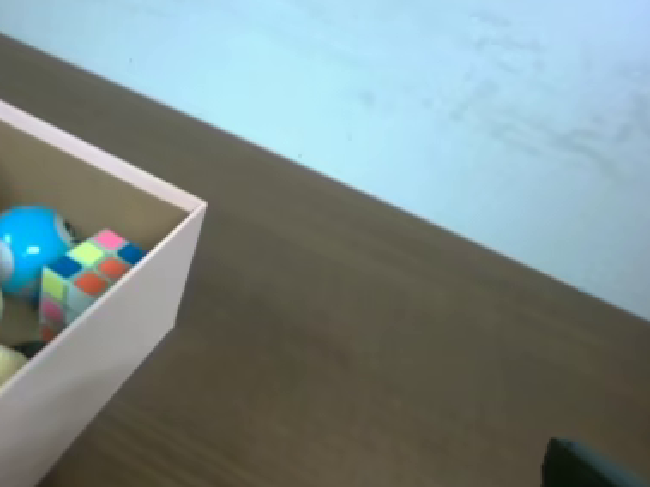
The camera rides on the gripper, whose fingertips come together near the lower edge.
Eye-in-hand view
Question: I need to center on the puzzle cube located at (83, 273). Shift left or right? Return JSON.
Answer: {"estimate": "left"}

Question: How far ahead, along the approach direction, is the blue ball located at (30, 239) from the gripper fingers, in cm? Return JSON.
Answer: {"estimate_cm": 23.5}

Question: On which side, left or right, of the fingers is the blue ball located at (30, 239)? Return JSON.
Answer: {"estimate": "left"}

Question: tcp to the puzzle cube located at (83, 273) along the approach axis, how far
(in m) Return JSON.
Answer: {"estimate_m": 0.212}

